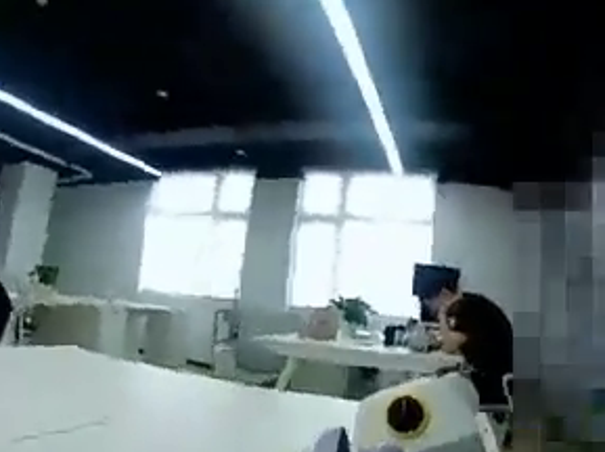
Question: What's the distance from my viewpoint to point (273, 400)?
Answer: Roughly 0.84 meters from the viewpoint.

Question: What's the distance from my viewpoint to point (30, 388)?
Answer: Roughly 0.64 meters from the viewpoint.

Question: What's the distance from my viewpoint to point (191, 333)?
Answer: Roughly 4.82 meters from the viewpoint.

Question: What's the distance from my viewpoint to point (285, 247)?
Answer: Roughly 4.99 meters from the viewpoint.

